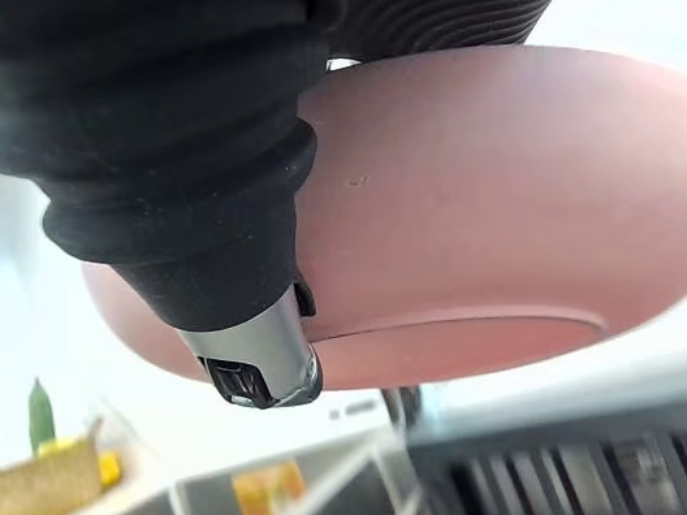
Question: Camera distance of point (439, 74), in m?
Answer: 0.08 m.

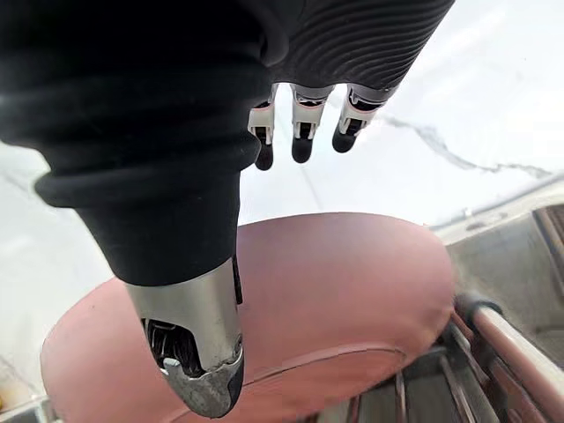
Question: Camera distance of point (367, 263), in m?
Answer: 0.12 m.

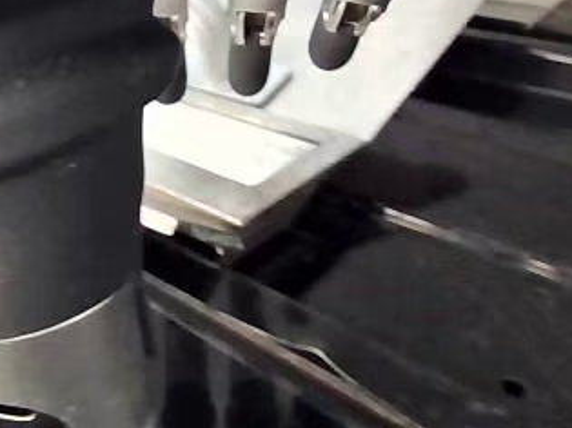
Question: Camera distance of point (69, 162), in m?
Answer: 0.06 m.

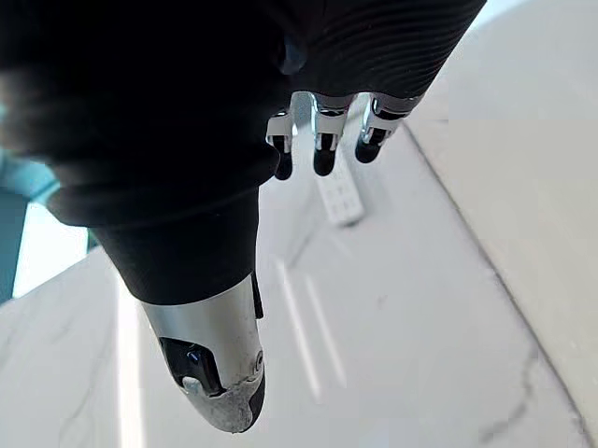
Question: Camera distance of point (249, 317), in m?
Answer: 0.08 m.

